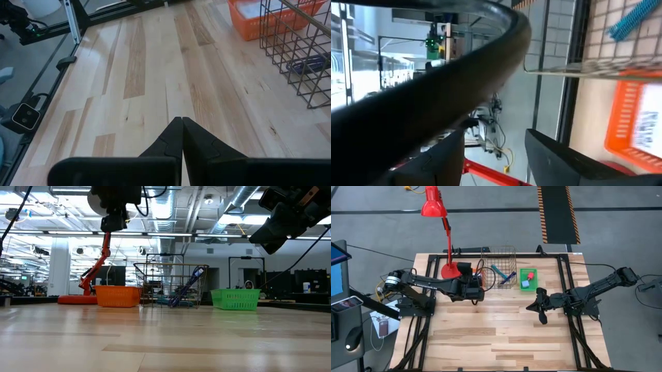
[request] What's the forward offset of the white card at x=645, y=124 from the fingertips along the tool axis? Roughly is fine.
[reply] about 125 mm
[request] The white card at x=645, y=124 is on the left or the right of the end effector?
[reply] right
